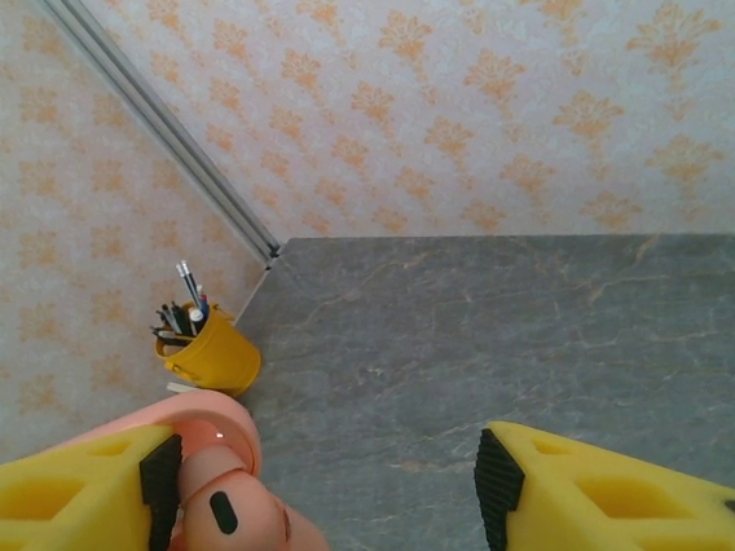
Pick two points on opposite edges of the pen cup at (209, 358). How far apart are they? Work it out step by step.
Real span ≈ 9.1 cm
Endpoints: (184, 378), (240, 334)
Span in the image = √((240 − 184)² + (378 − 334)²) = 71 px
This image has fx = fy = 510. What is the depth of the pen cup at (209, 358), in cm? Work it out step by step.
Depth = focal length × real span ÷ span in the image = 510 × 9.1 ÷ 71 = 65.4 cm
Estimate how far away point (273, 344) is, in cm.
73.0
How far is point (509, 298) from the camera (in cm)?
57.6
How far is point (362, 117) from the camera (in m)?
0.603
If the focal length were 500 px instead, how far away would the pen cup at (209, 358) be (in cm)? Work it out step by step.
Depth = focal length × real span ÷ span in the image = 500 × 9.1 ÷ 71 = 64.1 cm
